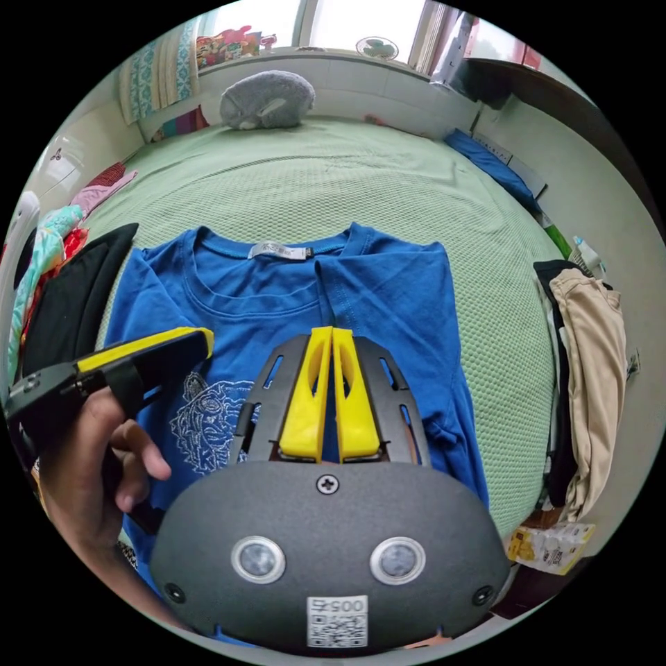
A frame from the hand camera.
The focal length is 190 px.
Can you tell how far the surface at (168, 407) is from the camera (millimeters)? roughly 126 millimeters
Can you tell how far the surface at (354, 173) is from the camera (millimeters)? roughly 283 millimeters
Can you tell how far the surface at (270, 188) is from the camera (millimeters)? roughly 241 millimeters
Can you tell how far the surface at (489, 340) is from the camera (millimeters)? roughly 173 millimeters
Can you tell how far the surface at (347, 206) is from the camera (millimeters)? roughly 236 millimeters
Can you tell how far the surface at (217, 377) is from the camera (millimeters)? roughly 140 millimeters
